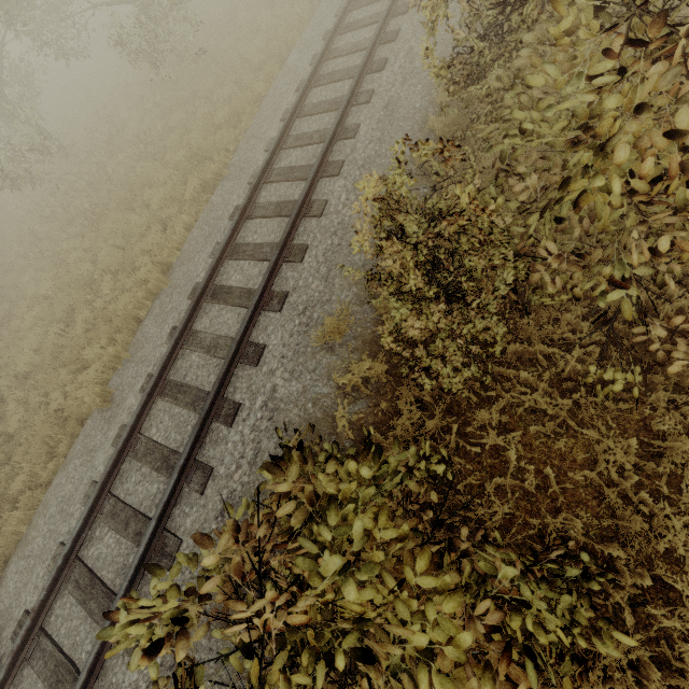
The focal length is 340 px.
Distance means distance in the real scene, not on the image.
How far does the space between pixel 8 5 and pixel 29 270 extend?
7.79 meters

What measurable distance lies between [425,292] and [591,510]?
132 inches

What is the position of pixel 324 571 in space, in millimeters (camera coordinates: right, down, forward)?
(-112, 1269, 1930)

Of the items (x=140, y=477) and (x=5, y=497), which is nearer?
(x=140, y=477)

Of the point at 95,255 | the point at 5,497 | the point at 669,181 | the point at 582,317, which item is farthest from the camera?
the point at 95,255

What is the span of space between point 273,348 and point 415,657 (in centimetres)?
443

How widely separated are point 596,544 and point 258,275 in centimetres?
632

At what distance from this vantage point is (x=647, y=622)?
3.38m

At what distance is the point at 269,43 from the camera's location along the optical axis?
11008 mm

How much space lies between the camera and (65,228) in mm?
11711

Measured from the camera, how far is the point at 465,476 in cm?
452

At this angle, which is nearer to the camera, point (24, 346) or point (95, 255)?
point (24, 346)

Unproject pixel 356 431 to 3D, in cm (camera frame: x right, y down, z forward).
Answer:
(18, 129, 511)

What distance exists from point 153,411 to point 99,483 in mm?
1371

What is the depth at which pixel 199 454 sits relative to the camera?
5.50 m

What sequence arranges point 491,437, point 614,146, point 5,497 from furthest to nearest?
1. point 5,497
2. point 491,437
3. point 614,146

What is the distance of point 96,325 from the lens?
877 centimetres

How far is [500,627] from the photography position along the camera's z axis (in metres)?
2.52

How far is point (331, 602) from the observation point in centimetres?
207

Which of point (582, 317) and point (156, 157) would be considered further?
point (156, 157)

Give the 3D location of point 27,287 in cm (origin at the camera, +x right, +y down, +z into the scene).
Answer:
(-1008, -180, 1095)

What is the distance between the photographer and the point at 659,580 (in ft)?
11.4

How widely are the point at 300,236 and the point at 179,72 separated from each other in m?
12.6
